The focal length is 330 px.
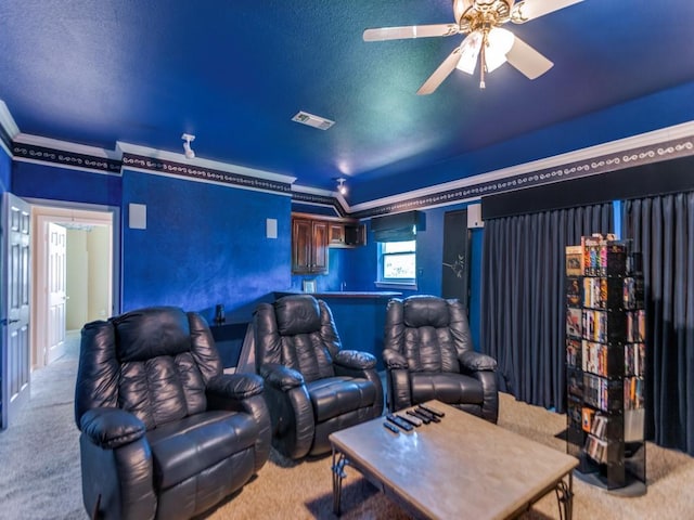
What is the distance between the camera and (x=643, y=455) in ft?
7.12

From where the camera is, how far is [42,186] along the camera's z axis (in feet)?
12.1

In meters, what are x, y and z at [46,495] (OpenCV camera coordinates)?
(-1.90, 1.49, 2.06)

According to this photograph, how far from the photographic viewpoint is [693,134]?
2.57m

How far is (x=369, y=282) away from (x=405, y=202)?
62.6 inches

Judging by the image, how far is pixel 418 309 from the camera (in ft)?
11.3

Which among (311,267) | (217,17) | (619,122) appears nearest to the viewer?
(217,17)

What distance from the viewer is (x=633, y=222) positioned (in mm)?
2830

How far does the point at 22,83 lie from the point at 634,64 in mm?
4539

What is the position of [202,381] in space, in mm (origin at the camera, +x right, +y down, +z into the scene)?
(-1070, 902, 2408)

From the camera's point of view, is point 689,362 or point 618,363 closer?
point 618,363

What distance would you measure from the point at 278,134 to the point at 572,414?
142 inches

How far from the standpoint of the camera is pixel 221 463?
1848mm

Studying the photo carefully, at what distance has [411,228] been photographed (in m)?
5.02

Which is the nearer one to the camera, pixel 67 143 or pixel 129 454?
pixel 129 454

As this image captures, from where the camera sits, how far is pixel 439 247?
15.1 ft

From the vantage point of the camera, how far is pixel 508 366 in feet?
12.1

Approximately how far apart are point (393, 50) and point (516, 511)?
258 centimetres

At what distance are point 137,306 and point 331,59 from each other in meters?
3.39

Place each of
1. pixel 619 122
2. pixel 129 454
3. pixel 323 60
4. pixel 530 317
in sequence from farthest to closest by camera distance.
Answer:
pixel 530 317 → pixel 619 122 → pixel 323 60 → pixel 129 454

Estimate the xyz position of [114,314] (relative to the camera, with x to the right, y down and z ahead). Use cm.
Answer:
(-283, 67, 396)

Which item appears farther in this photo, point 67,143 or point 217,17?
point 67,143

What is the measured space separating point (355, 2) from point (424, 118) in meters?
1.56
